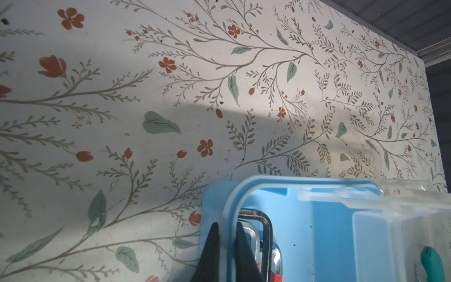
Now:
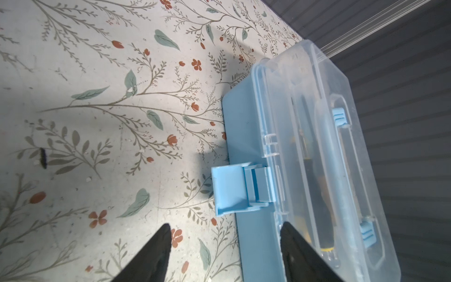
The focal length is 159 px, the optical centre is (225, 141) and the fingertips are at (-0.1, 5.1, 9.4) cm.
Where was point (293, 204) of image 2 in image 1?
out of view
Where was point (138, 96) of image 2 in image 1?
[107, 229]
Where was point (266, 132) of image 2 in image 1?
out of view
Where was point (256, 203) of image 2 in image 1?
out of view
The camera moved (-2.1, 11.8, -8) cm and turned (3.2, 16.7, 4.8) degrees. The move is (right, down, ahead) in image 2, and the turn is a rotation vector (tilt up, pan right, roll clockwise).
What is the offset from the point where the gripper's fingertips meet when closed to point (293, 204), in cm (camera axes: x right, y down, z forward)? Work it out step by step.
Same point in image 1: out of view, so can't triangulate
Estimated depth ≈ 15.1 cm
Right of the camera ≈ 6.4 cm
Down from the camera ≈ 5.7 cm
From the fingertips = (right, down, depth) - fingertips = (6.4, 5.7, 15.1) - (-0.1, 5.1, 9.4) = (6.5, 0.6, 5.7) cm
If I closed now, would that point be between the fingertips? no
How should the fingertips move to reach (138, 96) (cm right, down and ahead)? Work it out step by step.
Same point in image 1: (107, 229)
Lens distortion: small
Without the rotation = (107, 229) rotated by (-3.2, -16.7, -4.8) degrees = (16, 290)
Shift in y = 290 - 96 = 194 px
Pixels from centre = 290 - 141 = 149 px
Depth = (focal length * move down - pixels from centre * move ahead) / shift = (159 * 11.8 - 149 * (-8)) / 194 = (1876.2 - (-1192)) / 194 = 3068.2 / 194 = 15.8 cm
Right of the camera ≈ -8.7 cm
Down from the camera ≈ -4.2 cm
From the fingertips = (right, down, depth) - fingertips = (-8.7, -4.2, 15.8) - (-0.1, 5.1, 9.4) = (-8.6, -9.3, 6.4) cm
If I closed now, would that point be between the fingertips? no
